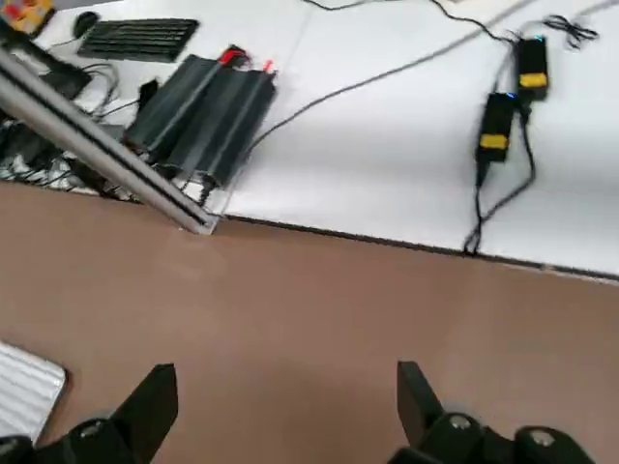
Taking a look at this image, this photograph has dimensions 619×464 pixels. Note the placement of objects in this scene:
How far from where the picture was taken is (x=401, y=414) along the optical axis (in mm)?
133

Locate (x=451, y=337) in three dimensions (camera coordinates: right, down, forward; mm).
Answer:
(174, 129, 463)

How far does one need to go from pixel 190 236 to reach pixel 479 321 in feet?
1.60

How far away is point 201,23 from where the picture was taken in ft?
3.22

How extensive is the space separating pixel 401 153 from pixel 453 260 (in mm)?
200

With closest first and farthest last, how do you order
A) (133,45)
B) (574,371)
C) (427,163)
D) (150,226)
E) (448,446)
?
(448,446)
(574,371)
(427,163)
(150,226)
(133,45)

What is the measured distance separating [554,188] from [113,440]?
0.57 meters

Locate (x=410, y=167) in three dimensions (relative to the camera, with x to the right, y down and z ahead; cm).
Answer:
(15.7, -10.4, 58.7)

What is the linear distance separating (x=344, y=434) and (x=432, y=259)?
0.825 feet

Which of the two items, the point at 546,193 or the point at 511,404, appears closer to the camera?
the point at 511,404

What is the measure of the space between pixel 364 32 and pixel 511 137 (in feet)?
1.26

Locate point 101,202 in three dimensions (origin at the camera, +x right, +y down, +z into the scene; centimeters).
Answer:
(-44.9, -6.7, 79.7)

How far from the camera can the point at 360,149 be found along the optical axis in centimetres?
63.5

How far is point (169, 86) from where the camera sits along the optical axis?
2.611 feet

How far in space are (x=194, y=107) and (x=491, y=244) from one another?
60.5cm

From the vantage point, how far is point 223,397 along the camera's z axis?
1.732ft

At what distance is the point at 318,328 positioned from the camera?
20.64 inches

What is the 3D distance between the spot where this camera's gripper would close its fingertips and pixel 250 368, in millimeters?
408

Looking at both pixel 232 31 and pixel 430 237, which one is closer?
pixel 430 237

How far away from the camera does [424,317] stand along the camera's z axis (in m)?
0.48

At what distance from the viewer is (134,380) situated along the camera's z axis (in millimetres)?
587

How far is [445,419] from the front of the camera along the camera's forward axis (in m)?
0.10

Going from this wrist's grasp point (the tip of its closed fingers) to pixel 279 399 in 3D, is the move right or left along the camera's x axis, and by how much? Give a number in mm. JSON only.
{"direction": "left", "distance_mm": 34}

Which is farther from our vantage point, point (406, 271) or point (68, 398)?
point (68, 398)

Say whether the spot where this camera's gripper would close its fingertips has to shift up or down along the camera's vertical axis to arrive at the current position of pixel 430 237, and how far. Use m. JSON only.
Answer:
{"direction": "up", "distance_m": 0.049}

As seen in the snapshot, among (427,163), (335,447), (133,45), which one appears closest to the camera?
(335,447)

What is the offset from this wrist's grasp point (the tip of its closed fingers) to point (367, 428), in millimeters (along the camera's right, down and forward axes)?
(77, 183, 297)
